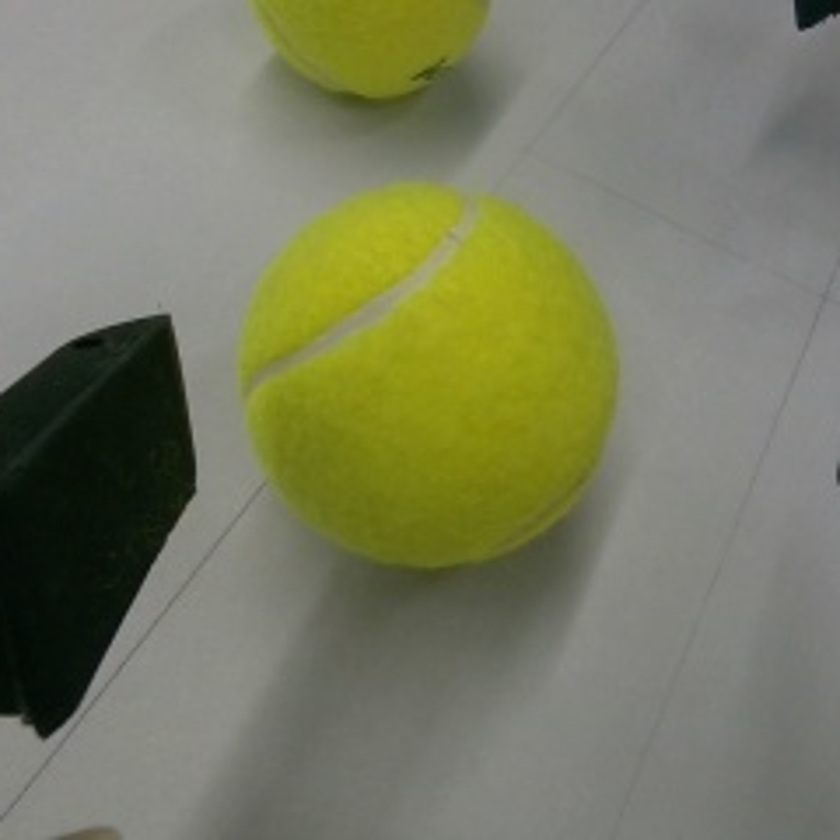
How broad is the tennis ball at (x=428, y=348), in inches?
Around 2.4 inches.
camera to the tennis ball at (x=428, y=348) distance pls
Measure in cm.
Around 10.9 centimeters.
